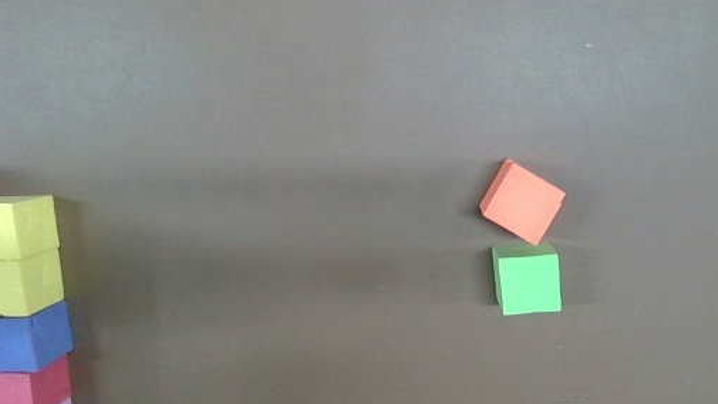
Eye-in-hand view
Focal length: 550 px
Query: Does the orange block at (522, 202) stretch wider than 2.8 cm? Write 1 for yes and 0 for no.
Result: 1
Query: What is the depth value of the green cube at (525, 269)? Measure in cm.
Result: 54
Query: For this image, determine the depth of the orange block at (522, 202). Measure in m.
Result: 0.53
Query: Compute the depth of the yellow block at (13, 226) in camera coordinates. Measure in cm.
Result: 55
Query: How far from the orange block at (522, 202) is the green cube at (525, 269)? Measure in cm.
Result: 7
